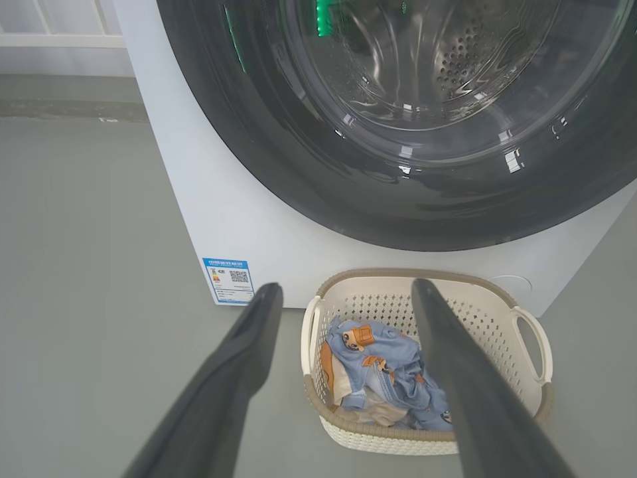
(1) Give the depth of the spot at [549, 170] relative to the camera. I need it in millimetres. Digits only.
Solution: 312
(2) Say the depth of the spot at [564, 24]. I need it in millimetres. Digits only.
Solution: 275
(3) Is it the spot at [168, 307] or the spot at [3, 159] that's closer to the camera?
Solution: spot at [168, 307]
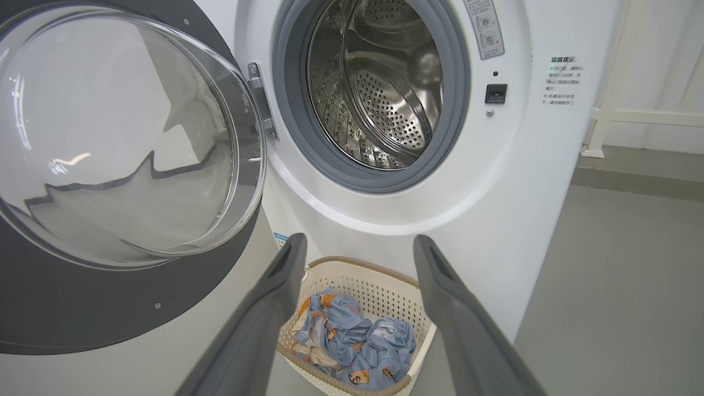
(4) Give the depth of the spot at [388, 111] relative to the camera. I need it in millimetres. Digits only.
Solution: 713
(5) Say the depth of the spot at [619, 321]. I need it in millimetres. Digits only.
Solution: 504
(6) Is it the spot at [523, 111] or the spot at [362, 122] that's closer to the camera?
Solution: spot at [523, 111]
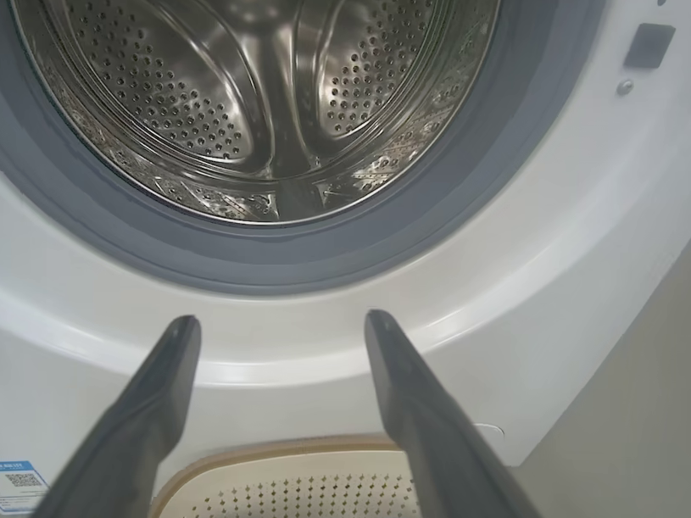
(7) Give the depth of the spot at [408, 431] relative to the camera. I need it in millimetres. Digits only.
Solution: 81
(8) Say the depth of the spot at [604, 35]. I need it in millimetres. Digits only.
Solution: 221
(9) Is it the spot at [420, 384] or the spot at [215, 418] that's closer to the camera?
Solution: spot at [420, 384]
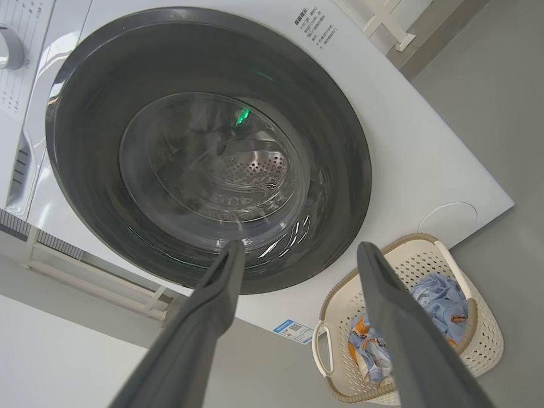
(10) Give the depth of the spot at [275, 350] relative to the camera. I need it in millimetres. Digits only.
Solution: 842
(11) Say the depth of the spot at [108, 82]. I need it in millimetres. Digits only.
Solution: 360
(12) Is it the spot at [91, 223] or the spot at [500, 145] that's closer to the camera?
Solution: spot at [91, 223]
